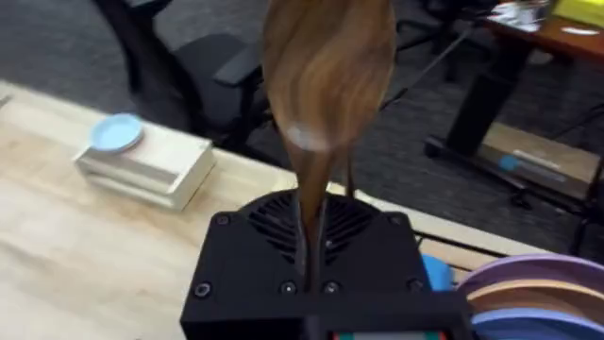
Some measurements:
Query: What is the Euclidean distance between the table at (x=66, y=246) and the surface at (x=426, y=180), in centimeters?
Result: approx 151.6 cm
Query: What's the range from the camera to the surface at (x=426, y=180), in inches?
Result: That's 66.6 in.
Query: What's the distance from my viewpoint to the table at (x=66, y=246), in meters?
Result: About 0.501 m.
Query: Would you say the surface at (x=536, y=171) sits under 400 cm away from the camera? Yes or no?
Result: yes
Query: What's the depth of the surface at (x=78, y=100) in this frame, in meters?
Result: I'd estimate 1.979 m.
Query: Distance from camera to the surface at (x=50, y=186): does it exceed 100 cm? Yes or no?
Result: no
